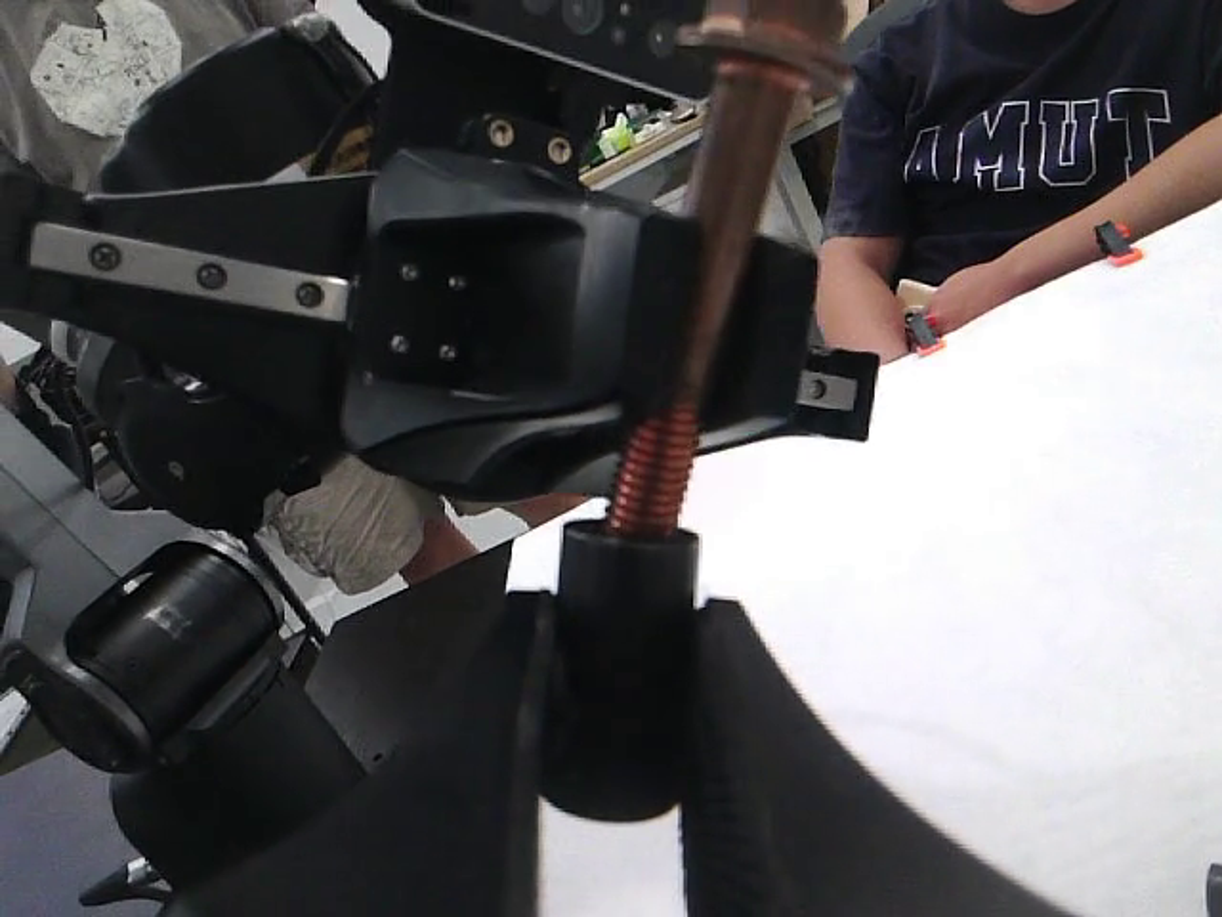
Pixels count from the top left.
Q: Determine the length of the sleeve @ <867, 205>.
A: roughly 0.189 m
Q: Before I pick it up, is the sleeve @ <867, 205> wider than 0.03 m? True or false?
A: true
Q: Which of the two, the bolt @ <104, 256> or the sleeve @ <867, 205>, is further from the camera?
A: the sleeve
